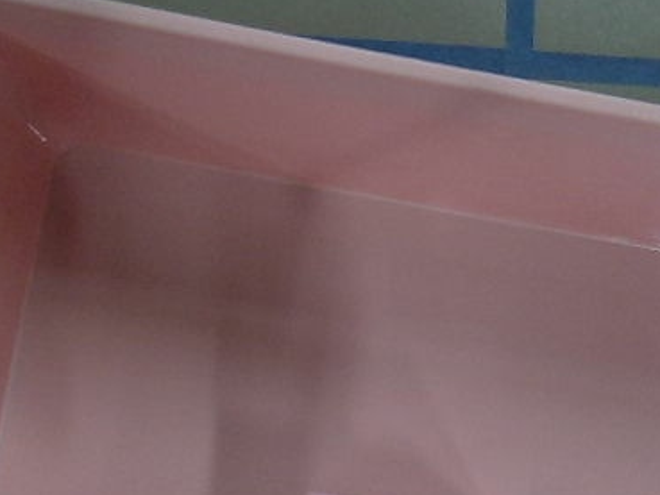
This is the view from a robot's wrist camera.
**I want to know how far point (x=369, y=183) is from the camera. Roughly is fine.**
27 centimetres

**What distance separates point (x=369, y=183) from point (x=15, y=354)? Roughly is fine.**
13 centimetres

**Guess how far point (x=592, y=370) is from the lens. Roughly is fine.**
28 centimetres

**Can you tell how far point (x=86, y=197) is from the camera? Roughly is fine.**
29 centimetres

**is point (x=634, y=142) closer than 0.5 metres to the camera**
yes

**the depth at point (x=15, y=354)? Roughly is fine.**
28 centimetres

